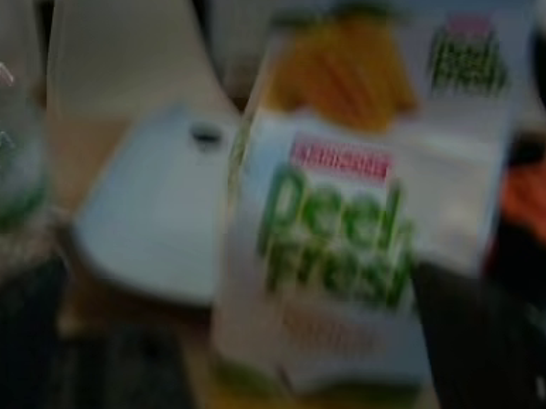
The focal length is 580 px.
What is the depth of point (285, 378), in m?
0.193
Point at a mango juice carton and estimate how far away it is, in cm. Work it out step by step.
Pixel: (367, 164)
Edges: (231, 193), (485, 242)
Size in pixels = √((485 - 231)² + (242 - 193)²) = 259 px
Physical size ≈ 6.8 cm
Depth = focal length · physical size / size in pixels = 580 · 6.8 / 259 = 15.2 cm
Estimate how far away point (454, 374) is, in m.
0.090
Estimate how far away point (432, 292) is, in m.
0.098
